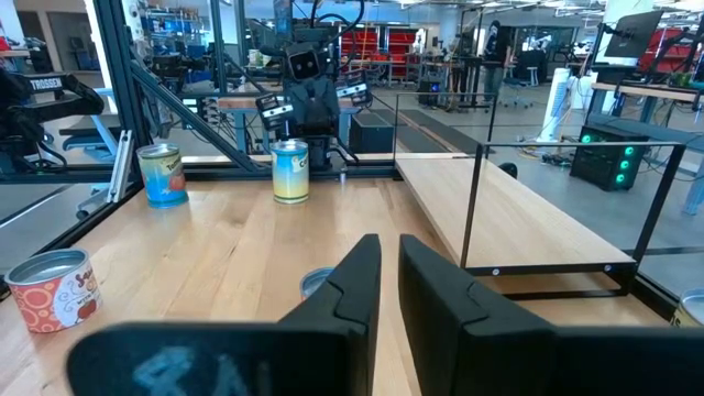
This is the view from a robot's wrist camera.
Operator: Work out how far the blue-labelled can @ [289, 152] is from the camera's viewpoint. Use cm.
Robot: 61.8
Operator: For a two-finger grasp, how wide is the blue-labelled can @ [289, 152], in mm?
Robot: 63
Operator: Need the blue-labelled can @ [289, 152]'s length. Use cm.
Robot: 11.1
